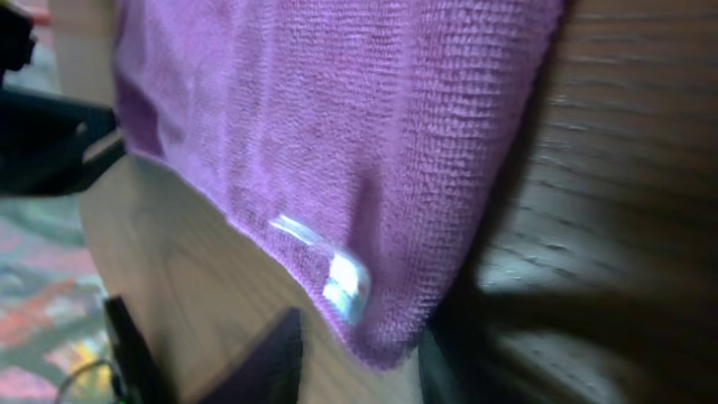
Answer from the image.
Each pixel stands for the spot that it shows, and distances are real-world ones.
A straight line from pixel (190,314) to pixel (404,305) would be 8.8 in long.
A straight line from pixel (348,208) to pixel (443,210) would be 1.3 in long.
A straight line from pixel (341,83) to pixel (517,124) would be 1.9 in long.
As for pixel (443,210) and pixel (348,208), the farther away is pixel (348,208).
